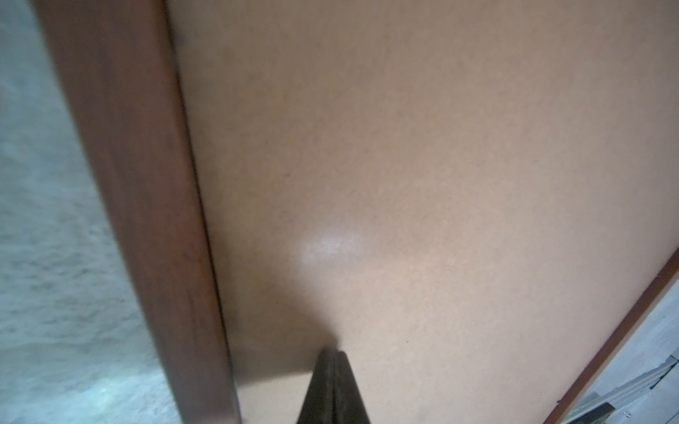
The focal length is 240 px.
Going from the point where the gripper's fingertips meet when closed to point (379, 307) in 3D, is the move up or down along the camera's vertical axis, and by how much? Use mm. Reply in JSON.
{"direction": "up", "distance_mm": 20}

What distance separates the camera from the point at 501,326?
5.07 inches

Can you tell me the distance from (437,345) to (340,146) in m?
0.106

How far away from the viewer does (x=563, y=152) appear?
3.58 inches

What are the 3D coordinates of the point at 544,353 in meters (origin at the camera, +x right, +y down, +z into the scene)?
(0.152, 0.086, 0.166)

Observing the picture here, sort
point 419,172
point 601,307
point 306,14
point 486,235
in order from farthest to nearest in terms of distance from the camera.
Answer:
point 601,307
point 486,235
point 419,172
point 306,14

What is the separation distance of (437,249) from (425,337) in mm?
46

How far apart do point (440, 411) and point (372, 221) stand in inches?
5.77

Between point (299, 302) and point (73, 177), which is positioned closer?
point (73, 177)

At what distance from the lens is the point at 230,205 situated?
6.3 centimetres

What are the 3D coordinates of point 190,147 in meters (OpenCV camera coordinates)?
(-0.033, -0.017, 0.056)

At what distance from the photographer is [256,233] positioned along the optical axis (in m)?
0.068

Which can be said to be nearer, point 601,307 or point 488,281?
point 488,281

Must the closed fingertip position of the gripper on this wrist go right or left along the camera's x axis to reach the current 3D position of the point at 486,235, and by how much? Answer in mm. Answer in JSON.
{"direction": "right", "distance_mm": 65}

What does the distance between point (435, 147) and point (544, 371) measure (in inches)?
8.39

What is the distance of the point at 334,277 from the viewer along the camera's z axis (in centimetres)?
8.1

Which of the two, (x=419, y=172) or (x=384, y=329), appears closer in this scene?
(x=419, y=172)

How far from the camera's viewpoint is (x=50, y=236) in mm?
56

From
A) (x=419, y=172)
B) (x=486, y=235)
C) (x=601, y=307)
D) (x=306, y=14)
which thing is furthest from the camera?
(x=601, y=307)

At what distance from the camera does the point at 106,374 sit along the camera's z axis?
0.244 ft

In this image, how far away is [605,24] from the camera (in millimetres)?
73

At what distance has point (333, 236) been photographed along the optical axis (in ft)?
0.244

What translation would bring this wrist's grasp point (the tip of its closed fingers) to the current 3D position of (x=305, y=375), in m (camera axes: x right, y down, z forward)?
(-0.009, 0.008, 0.004)

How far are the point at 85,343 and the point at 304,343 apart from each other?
66 millimetres

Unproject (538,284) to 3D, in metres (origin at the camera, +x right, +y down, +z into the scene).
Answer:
(0.110, 0.030, 0.124)

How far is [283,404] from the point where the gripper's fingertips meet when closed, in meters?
0.029

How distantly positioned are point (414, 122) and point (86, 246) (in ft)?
0.296
